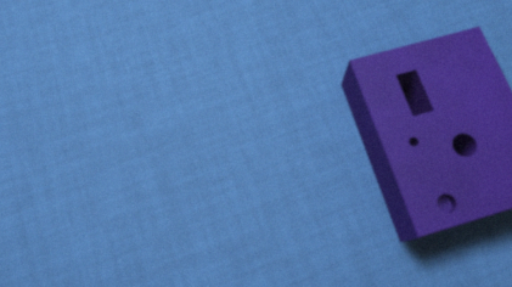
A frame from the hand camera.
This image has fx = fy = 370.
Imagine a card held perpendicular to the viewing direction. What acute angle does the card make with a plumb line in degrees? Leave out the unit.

70

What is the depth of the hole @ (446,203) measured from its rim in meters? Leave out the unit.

0.005

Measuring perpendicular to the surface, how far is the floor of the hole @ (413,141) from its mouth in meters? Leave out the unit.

0.005

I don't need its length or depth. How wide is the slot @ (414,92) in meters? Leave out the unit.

0.011

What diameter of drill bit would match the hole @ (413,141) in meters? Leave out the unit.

0.005

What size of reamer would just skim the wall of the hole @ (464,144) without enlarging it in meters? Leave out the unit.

0.012

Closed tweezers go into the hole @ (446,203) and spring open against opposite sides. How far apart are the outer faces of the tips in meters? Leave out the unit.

0.009

